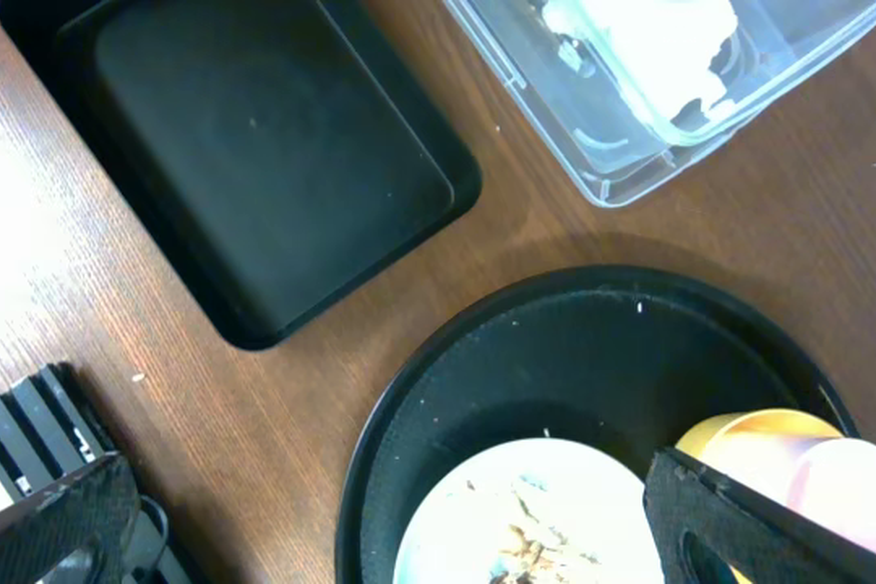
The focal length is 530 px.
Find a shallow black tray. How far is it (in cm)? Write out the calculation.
Location: (605, 354)
Edge pixels: (350, 466), (778, 329)
Apparent size = sqrt((778 - 350)**2 + (466 - 329)**2) = 449 px
True size ~ 30.7 cm
Distance from the camera = focal length * true size / apparent size = 530 * 30.7 / 449 = 36.2 cm
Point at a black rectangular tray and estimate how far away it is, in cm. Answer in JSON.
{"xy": [281, 151], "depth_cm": 35.7}
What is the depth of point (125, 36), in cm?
35.5
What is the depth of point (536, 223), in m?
0.370
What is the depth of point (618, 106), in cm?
36.7
